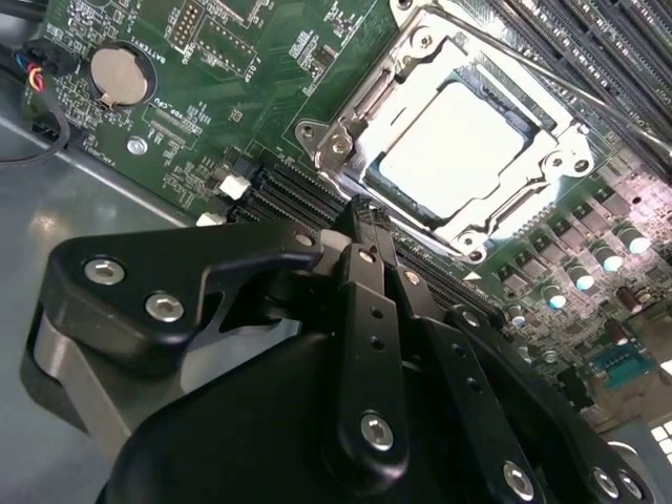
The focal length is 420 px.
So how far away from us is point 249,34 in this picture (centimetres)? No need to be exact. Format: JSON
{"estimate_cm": 14}
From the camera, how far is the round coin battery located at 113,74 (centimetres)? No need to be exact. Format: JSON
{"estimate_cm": 15}
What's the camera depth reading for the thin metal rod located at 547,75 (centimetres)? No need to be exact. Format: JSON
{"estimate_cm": 14}
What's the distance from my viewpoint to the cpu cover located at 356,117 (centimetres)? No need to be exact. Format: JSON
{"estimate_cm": 15}
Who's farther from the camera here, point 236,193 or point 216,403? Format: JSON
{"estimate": "point 236,193"}
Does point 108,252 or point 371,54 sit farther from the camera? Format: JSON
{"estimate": "point 371,54"}
